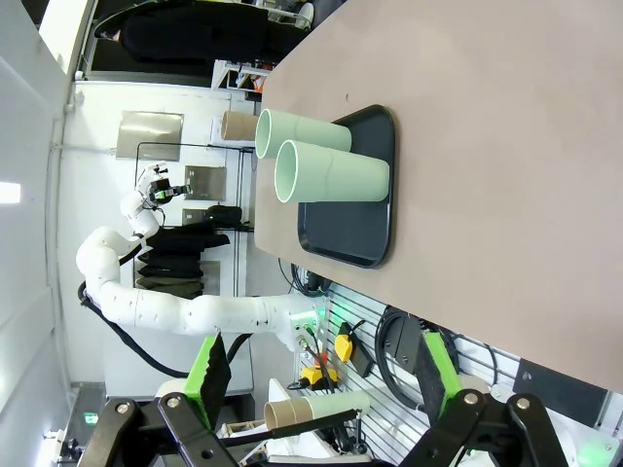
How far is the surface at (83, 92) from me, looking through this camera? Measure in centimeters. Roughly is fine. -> Approximately 335 cm
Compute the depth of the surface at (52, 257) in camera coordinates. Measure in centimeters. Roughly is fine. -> Approximately 325 cm
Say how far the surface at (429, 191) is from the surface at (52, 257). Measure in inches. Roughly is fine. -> Approximately 166 in
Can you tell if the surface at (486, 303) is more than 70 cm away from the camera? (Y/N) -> N
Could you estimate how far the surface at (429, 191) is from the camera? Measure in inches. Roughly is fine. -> Approximately 17 in
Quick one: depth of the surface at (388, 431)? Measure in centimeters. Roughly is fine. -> Approximately 73 cm
